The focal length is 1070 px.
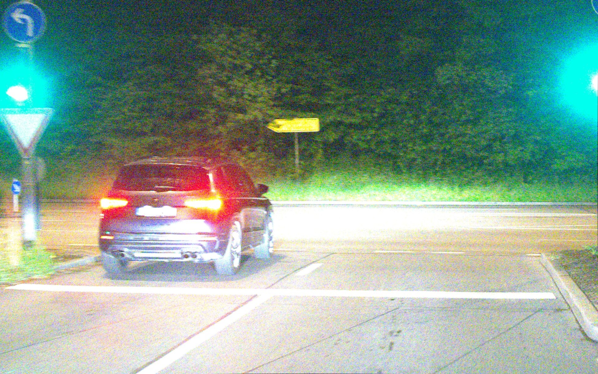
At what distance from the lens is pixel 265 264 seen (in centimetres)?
1617

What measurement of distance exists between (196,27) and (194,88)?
3161 millimetres

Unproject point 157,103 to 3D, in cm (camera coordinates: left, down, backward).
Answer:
(578, -327, -4430)

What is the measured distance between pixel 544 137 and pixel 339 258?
24037 mm

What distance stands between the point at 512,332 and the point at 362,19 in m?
35.2

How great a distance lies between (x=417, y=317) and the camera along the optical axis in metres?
10.6

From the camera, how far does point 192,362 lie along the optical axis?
27.0ft

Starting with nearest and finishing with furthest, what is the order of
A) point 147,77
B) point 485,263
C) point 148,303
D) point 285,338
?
point 285,338 → point 148,303 → point 485,263 → point 147,77

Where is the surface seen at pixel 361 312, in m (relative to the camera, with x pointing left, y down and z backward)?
(-0.66, 1.32, -10.95)

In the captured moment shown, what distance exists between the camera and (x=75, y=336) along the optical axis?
30.7 ft

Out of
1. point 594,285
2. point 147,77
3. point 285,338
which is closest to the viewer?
point 285,338

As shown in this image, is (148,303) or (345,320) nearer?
(345,320)

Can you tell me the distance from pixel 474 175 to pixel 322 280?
27.4 m

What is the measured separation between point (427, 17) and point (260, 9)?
7.23 m

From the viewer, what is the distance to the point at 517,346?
9.00 meters

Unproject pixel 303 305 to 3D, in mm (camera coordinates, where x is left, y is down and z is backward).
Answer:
(-72, 1293, -11368)

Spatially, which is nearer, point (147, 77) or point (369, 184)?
point (369, 184)

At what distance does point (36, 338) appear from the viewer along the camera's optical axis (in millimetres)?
9114

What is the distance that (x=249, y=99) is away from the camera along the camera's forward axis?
4182 cm

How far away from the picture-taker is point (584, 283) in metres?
12.6

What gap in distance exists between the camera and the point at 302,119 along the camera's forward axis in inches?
1622

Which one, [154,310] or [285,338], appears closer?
[285,338]

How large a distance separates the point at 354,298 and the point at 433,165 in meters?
29.8
